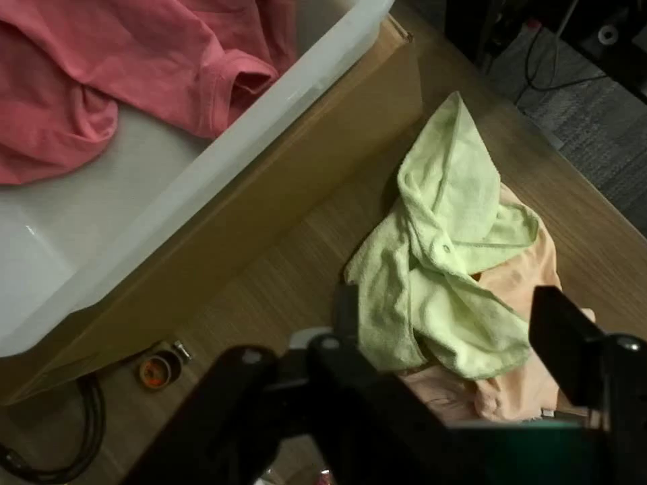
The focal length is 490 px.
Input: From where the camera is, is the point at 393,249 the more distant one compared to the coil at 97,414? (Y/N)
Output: N
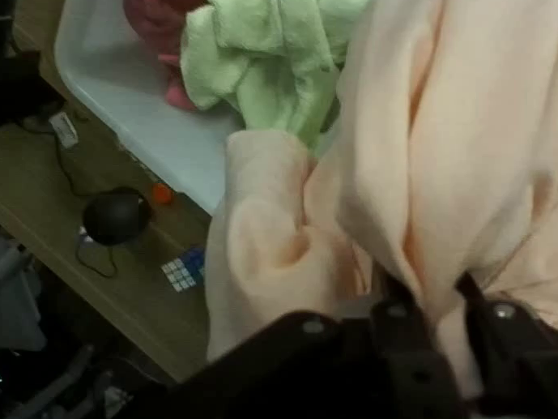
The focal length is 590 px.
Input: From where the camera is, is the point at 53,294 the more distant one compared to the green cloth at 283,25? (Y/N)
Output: Y
